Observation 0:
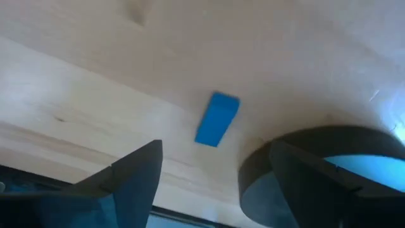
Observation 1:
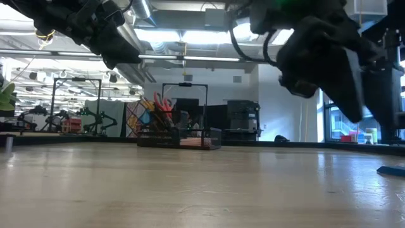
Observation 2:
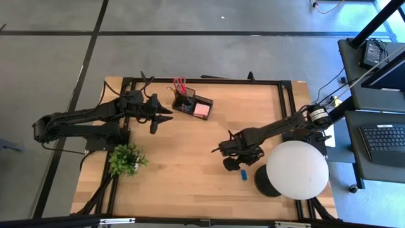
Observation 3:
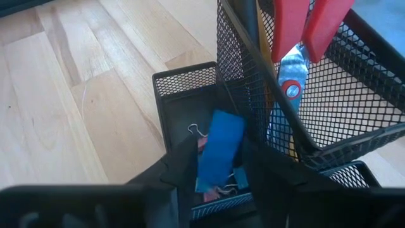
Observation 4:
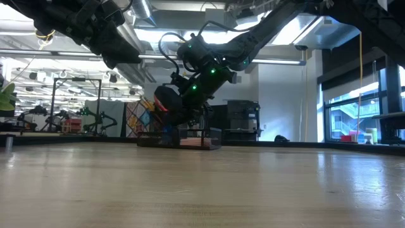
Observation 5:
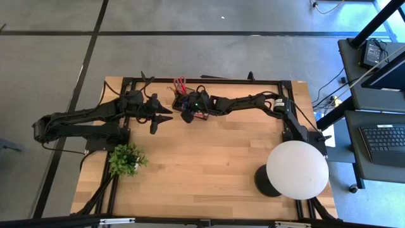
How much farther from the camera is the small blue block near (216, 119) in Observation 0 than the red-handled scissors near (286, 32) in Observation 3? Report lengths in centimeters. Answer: 5.9 centimeters
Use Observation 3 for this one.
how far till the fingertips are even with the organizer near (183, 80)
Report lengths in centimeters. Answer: 8.1 centimeters
